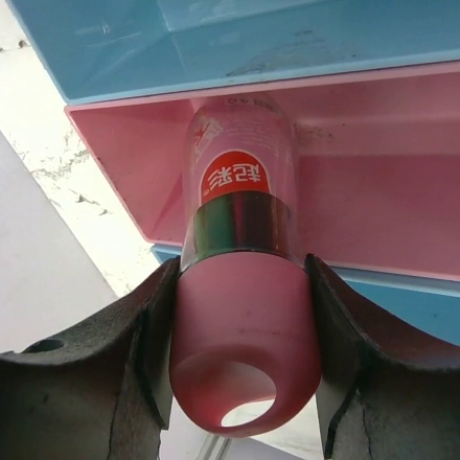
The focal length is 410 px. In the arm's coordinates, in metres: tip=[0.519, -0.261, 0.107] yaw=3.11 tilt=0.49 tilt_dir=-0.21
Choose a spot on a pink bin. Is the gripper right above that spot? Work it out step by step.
Pink bin: at (440, 167)
Spot straight below the gripper: (325, 142)
Error right in the image ≈ 0.054 m
Error up in the image ≈ 0.009 m (as if seen from straight overhead; perspective puts the point's pixel below the landing spot)
Image right, in the arm's axes = (cos(yaw), sin(yaw)) = (cos(3.11), sin(3.11)) = (-1.000, 0.032)
Image up, in the arm's axes = (-sin(yaw), cos(yaw)) = (-0.032, -1.000)
Move = error right · image right + error up · image up = 0.054 · (-1.000, 0.032) + 0.009 · (-0.032, -1.000) = (-0.054, -0.007) m
Goal = tip + move = (0.519, -0.261) + (-0.054, -0.007) = (0.465, -0.268) m
Length of the move = √((-0.054)² + (-0.007)²) = 0.054 m
Lined up (within 0.02 m)? 0.054 ≥ 0.02, so no
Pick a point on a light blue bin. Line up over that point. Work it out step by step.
Light blue bin: at (117, 26)
Spot straight below the gripper: (325, 142)
Error right in the image ≈ -0.084 m
Error up in the image ≈ 0.052 m
Image right, in the arm's axes = (cos(yaw), sin(yaw)) = (cos(3.11), sin(3.11)) = (-1.000, 0.032)
Image up, in the arm's axes = (-sin(yaw), cos(yaw)) = (-0.032, -1.000)
Move = error right · image right + error up · image up = -0.084 · (-1.000, 0.032) + 0.052 · (-0.032, -1.000) = (0.082, -0.055) m
Goal = tip + move = (0.519, -0.261) + (0.082, -0.055) = (0.601, -0.316) m
Length of the move = √(0.082² + (-0.055)²) = 0.099 m
Lined up already (within 0.02 m)? 0.099 ≥ 0.02, so no
